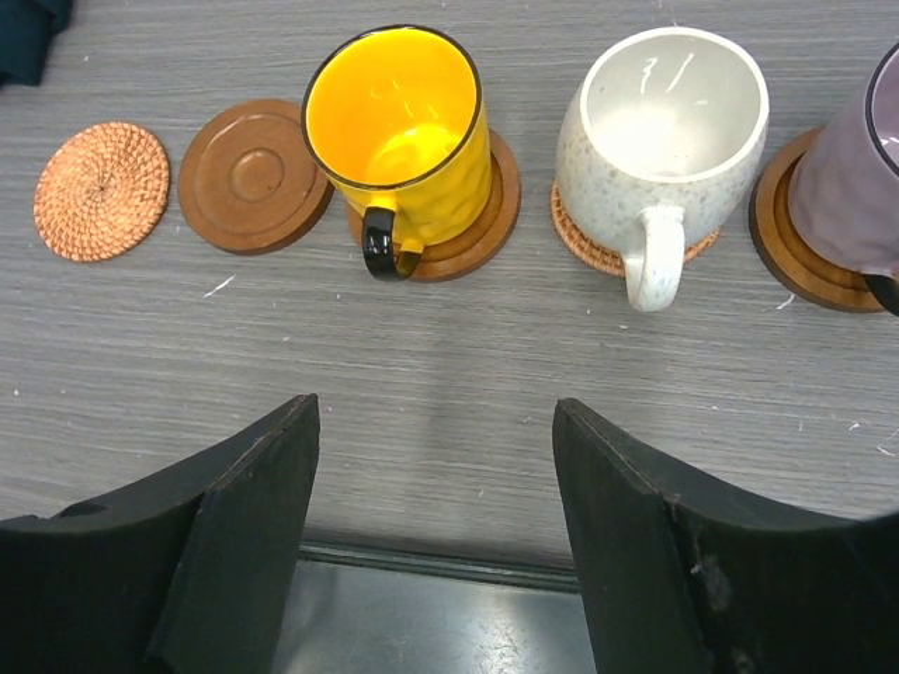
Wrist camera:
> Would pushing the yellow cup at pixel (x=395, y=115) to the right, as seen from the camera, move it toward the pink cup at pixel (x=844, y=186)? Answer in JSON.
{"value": "yes"}
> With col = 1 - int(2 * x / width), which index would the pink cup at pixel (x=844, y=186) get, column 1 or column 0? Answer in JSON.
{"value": "column 0"}
